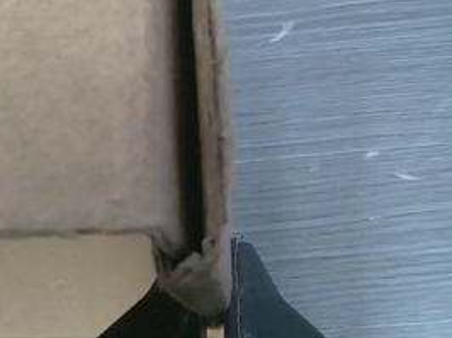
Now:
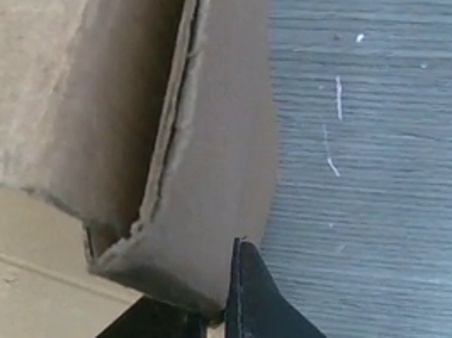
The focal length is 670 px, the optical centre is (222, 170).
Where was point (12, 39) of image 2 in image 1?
moved
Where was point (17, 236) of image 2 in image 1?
out of view
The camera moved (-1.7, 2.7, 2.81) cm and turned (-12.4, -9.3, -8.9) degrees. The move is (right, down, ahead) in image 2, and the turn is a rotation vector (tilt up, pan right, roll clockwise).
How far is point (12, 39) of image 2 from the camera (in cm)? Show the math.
Match in image 1: it moved, so can't triangulate
Depth ≈ 7.5 cm
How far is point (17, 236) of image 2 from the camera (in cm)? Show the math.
Match in image 1: out of view, so can't triangulate
Depth ≈ 26.4 cm
